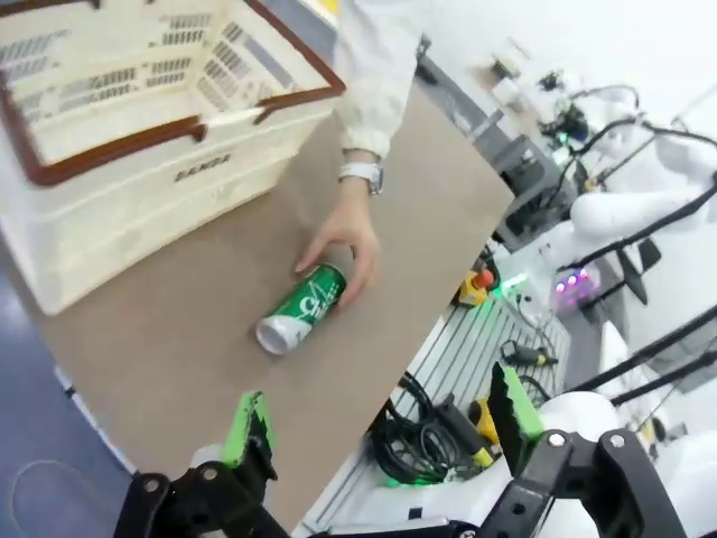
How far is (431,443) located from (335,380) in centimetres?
28.1

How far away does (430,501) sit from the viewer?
0.450 meters

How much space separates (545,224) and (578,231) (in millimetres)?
2084

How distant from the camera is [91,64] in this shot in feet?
1.245

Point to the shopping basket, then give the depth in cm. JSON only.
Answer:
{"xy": [113, 224], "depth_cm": 30.7}

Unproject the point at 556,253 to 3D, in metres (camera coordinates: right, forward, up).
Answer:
(0.522, 0.995, 0.060)

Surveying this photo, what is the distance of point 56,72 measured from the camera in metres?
0.341

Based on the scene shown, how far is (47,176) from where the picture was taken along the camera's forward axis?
19.7 cm

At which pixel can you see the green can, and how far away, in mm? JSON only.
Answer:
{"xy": [300, 311], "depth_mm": 464}

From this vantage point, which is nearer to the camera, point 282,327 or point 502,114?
point 282,327

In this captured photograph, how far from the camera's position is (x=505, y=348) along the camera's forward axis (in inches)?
38.66

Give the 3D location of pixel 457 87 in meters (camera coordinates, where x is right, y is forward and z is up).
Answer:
(1.101, 4.169, 2.127)

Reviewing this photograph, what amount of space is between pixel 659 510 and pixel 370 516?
541 millimetres

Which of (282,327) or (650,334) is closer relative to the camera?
(282,327)

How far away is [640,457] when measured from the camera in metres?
0.075

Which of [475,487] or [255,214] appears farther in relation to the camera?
[255,214]

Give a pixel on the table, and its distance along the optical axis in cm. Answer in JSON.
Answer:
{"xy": [169, 349], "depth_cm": 39.6}

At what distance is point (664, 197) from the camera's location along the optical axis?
0.750 m

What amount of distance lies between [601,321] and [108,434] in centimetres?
423.1

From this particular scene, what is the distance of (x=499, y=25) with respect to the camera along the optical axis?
11.543ft
